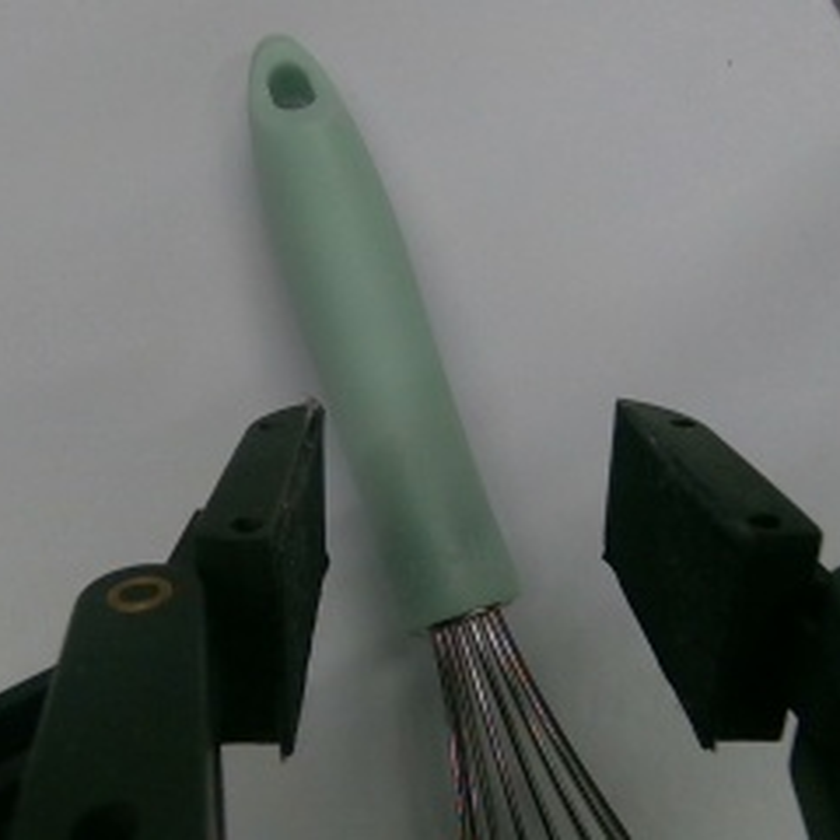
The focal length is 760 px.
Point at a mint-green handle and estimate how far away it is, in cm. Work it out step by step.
Pixel: (330, 215)
Edges: (311, 346), (421, 309)
Size in the image = √((421 − 311)² + (346 − 309)²) = 116 px
Physical size ≈ 2.2 cm
Depth = focal length × physical size / size in the image = 760 × 2.2 / 116 = 14.4 cm
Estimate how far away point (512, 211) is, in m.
0.167
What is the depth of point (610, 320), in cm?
16.2
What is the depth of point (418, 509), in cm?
13.0
